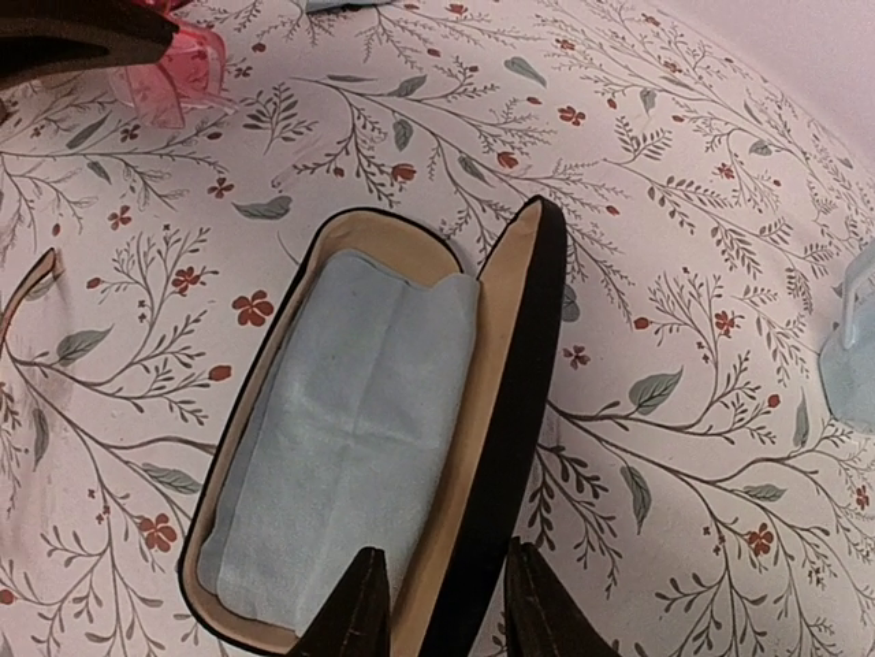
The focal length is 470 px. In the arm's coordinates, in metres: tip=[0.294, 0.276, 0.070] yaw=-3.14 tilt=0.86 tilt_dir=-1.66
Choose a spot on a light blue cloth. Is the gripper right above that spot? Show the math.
Light blue cloth: pixel (338, 459)
Spot straight below the gripper: (445, 564)
Gap right in the image ≈ -0.031 m
Gap up in the image ≈ 0.031 m
Image right, in the arm's axes = (cos(yaw), sin(yaw)) = (cos(-3.14), sin(-3.14)) = (-1.000, -0.002)
Image up, in the arm's axes = (-sin(yaw), cos(yaw)) = (0.002, -1.000)
Move = gap right · image right + gap up · image up = -0.031 · (-1.000, -0.002) + 0.031 · (0.002, -1.000) = (0.031, -0.031) m
New position = tip + move = (0.294, 0.276) + (0.031, -0.031) = (0.325, 0.245) m
Length of the move = √(0.031² + (-0.031)²) = 0.044 m
Lined up (within 0.02 m)? 0.044 ≥ 0.02, so no
